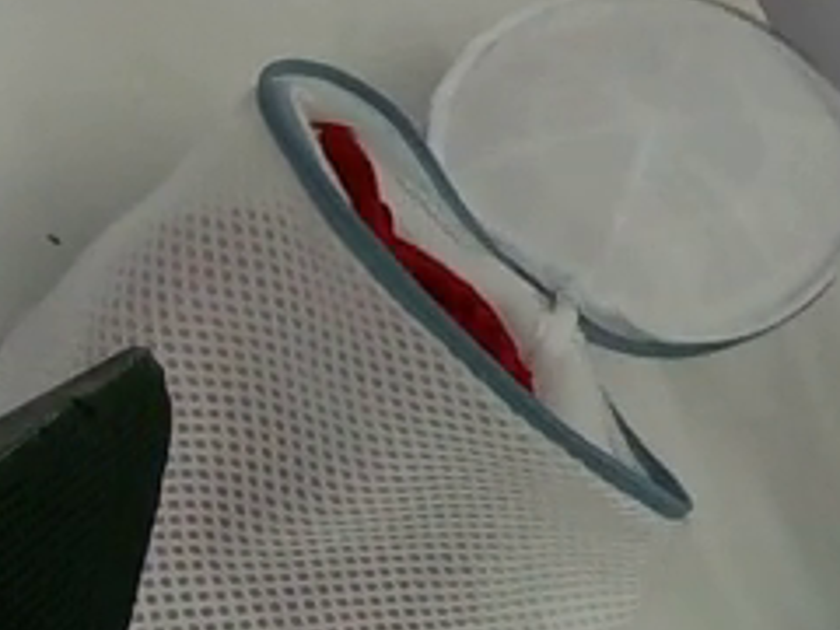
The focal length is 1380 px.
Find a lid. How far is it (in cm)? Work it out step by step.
Position in the image: (652, 155)
Edge pixels: (506, 23), (810, 302)
Size in the image = √((810 − 506)² + (302 − 23)²) = 413 px
Actual size ≈ 15.4 cm
Distance from the camera = focal length × actual size ÷ size in the image = 1380 × 15.4 ÷ 413 = 51.5 cm
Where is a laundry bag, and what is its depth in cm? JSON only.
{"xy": [404, 540], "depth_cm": 33.5}
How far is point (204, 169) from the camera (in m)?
0.34
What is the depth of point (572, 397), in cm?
40.8
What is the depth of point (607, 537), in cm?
35.5
